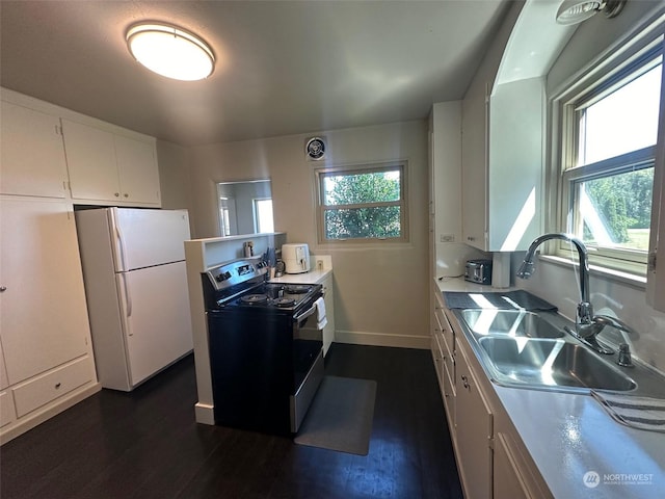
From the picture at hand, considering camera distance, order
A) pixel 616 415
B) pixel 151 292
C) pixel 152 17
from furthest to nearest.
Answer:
pixel 151 292 → pixel 152 17 → pixel 616 415

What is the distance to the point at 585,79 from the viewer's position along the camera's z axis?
4.38 feet

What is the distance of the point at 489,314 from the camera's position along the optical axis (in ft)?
5.10

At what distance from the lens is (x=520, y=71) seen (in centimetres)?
160

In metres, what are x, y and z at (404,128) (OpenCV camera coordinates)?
(0.78, -1.31, 2.87)

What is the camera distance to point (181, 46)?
1449mm

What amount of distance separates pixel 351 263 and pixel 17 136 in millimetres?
2974

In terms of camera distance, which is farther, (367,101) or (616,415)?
(367,101)

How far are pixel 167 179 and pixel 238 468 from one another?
312 cm

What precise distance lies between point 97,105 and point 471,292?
132 inches

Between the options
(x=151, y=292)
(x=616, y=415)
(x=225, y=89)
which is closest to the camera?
(x=616, y=415)

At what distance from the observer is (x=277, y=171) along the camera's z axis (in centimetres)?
324

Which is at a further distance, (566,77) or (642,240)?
(566,77)

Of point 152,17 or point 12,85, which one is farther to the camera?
point 12,85

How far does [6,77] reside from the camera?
1.75 metres

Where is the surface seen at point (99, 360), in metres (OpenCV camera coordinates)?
(-2.13, 1.01, 2.41)

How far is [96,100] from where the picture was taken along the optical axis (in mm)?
2117

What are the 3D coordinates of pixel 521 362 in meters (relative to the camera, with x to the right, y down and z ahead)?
(0.92, 0.55, 1.29)

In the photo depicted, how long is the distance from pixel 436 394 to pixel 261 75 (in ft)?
9.26

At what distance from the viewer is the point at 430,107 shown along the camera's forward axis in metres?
2.51

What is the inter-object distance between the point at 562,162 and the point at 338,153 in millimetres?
2055

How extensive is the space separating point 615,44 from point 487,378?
1462mm

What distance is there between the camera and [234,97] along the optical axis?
7.11 feet
